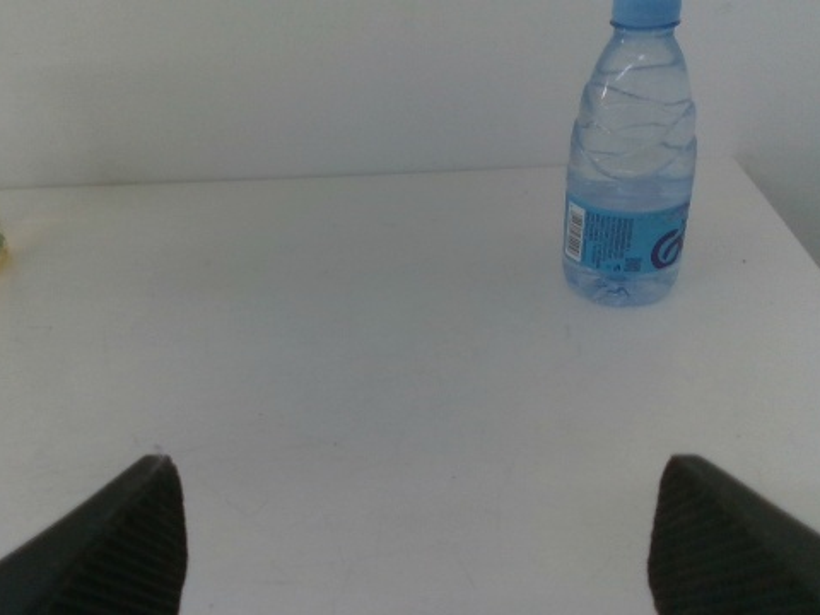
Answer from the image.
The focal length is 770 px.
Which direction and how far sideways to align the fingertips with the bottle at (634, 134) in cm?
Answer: Right 12.3 cm.
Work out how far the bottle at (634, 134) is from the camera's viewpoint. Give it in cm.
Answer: 39.0 cm.
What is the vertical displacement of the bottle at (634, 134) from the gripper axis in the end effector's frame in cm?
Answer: Up 2.1 cm.
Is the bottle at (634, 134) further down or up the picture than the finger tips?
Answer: Up.
